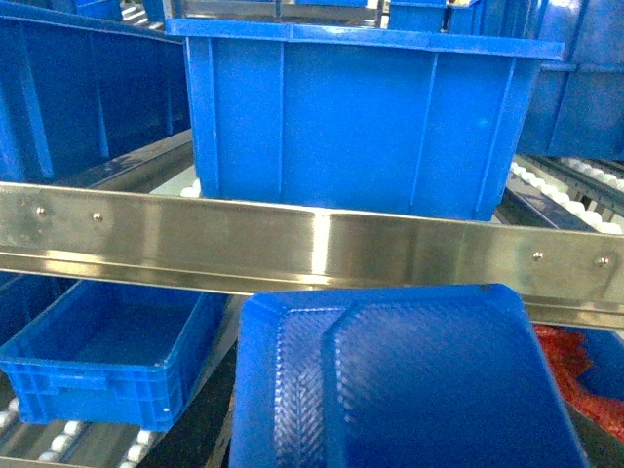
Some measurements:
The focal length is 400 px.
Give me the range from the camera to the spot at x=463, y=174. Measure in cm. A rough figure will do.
About 37 centimetres.
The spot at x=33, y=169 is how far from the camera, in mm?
About 392 millimetres.
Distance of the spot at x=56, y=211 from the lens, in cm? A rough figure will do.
About 37 centimetres.
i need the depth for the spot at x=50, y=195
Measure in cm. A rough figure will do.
About 36 centimetres.
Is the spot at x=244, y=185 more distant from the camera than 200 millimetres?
Yes.
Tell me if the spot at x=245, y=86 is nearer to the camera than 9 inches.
No.
